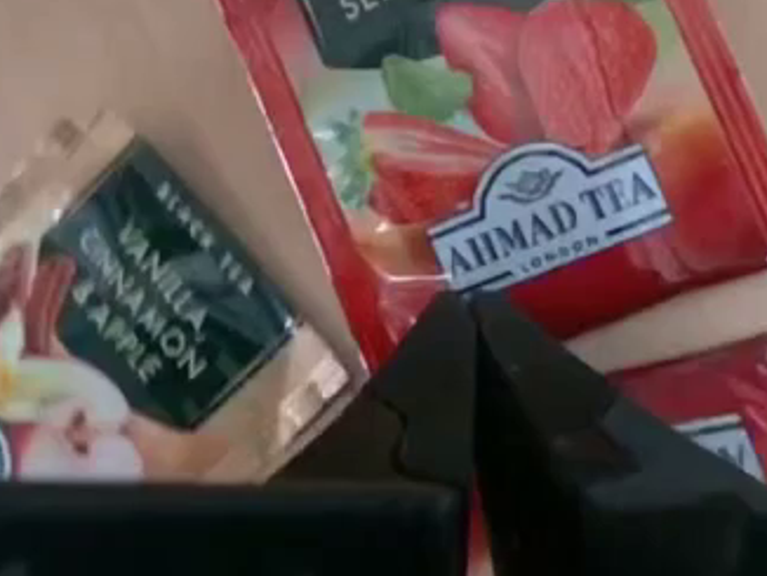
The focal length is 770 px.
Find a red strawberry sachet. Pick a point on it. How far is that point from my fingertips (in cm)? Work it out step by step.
Where the fingertips would meet: pixel (469, 347), depth ~ 10.9 cm
Red strawberry sachet: pixel (521, 135), depth ~ 10.0 cm
Forward = object depth - fingertip depth = 10.0 - 10.9 = -0.9 cm
Right of the fingertips ~ 0.6 cm
Down from the fingertips ~ -2.9 cm
Distance = sqrt(forward**2 + right**2 + down**2) = sqrt((-0.9)**2 + 0.6**2 + (-2.9)**2) = 3.1 cm
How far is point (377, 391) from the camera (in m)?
0.075
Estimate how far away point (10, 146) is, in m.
0.141
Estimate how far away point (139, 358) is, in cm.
12.4
